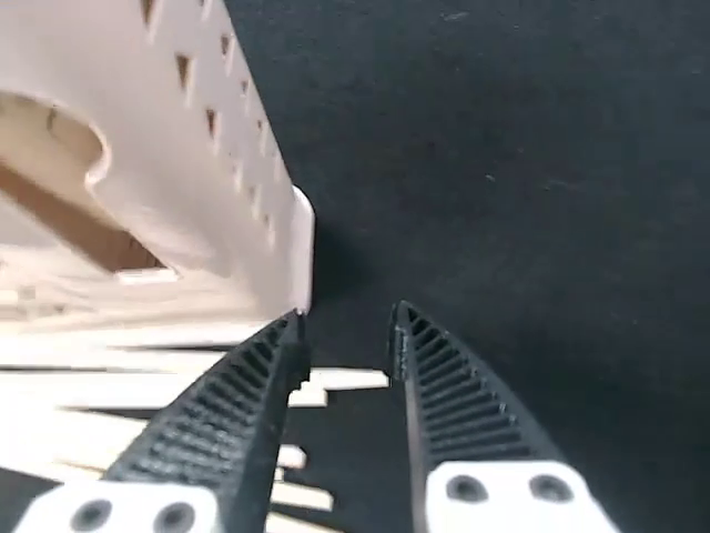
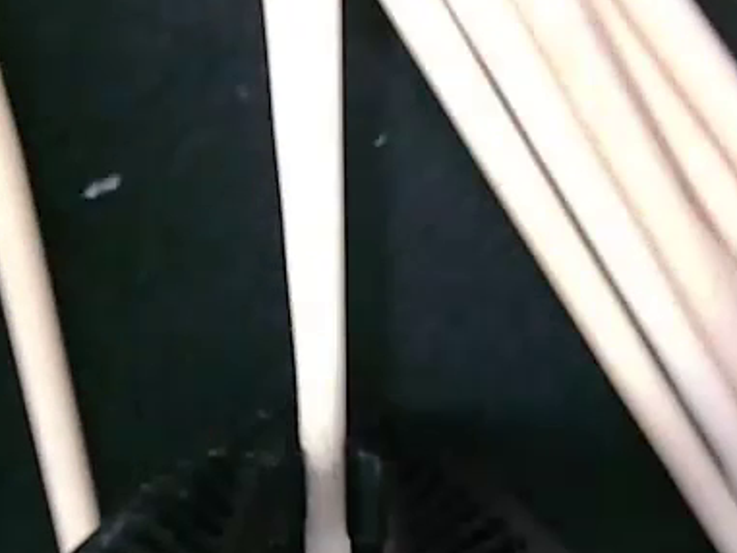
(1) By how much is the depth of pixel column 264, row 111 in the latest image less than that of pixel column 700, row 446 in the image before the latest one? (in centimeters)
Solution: 5.4 cm
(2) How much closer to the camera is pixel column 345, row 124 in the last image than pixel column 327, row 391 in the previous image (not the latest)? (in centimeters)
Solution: 8.4 cm
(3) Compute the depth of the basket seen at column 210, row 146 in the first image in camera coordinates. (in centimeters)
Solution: 12.2 cm
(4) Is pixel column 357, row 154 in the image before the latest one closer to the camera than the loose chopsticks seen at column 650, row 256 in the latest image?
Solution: no
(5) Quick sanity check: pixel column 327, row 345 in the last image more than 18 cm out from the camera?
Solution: no
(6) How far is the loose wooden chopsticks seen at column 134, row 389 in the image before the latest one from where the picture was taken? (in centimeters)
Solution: 19.9 cm
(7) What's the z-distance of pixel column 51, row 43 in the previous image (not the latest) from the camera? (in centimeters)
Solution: 8.2 cm
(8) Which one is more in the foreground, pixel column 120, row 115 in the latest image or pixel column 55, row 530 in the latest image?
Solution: pixel column 120, row 115 in the latest image
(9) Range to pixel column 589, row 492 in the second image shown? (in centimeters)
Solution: 11.9 cm
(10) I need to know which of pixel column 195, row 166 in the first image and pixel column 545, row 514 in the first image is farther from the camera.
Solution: pixel column 195, row 166 in the first image
